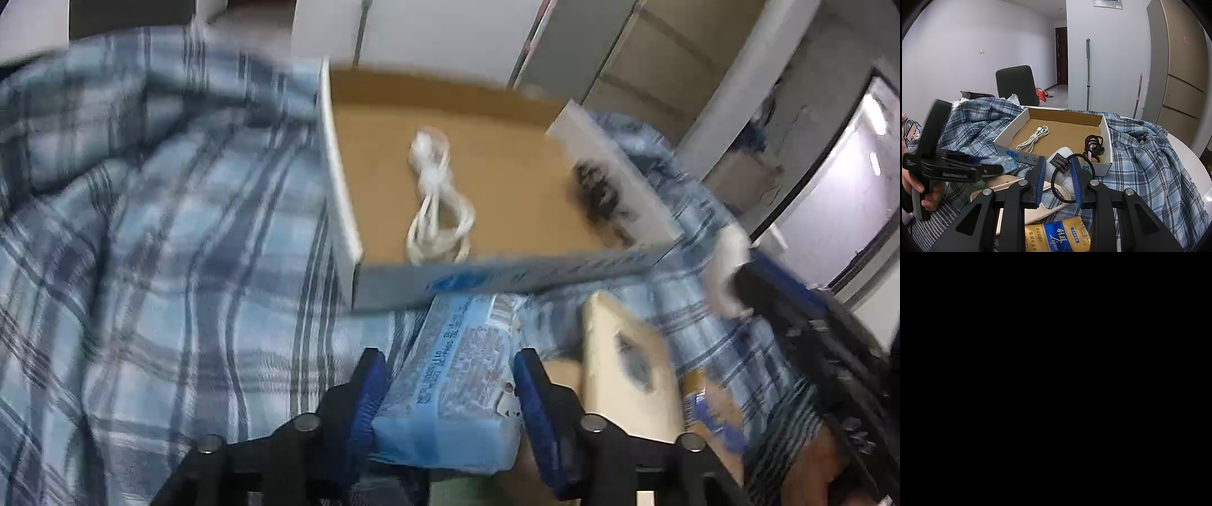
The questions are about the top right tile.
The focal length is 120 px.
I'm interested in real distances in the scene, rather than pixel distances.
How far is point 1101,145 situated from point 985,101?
381mm

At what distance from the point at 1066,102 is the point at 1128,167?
2607 millimetres

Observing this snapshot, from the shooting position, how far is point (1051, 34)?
2.974 m

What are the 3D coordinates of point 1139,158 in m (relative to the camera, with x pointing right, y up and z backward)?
(0.181, -0.064, -0.210)

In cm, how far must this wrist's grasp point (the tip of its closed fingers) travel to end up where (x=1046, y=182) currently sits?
8.0

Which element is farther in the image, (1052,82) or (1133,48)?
(1052,82)

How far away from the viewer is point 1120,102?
1.207 m

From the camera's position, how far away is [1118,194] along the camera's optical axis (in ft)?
0.223

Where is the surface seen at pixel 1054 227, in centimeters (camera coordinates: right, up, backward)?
(-0.3, -12.5, -11.3)

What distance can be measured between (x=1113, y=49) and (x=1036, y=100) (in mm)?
1025

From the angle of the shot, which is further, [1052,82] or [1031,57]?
[1052,82]

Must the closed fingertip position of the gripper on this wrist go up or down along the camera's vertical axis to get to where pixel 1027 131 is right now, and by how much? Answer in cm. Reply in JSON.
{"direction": "up", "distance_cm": 3.2}

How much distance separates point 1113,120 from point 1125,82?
3.427 ft

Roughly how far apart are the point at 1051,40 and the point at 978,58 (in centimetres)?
278.6

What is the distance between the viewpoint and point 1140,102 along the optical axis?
109.6 centimetres

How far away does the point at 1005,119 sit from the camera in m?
0.376

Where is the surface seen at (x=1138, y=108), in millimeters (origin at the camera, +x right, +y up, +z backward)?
(955, 251, -1137)

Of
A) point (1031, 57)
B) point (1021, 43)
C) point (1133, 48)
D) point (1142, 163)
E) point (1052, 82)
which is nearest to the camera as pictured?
point (1142, 163)

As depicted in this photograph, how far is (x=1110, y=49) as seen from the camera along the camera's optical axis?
3.128 ft

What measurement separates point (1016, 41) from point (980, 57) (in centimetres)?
94.7

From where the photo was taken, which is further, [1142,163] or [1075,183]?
[1142,163]

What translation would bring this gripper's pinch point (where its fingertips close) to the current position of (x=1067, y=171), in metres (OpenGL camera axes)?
(0.011, -0.008, 0.011)

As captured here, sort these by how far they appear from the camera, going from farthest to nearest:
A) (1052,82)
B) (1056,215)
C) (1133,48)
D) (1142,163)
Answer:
(1052,82), (1133,48), (1142,163), (1056,215)

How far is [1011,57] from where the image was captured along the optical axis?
6.249 ft

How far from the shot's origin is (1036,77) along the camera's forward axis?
2890mm

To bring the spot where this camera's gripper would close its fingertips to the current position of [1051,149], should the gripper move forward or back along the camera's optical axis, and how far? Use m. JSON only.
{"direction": "forward", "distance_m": 0.142}

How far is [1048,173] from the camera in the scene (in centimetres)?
11.8
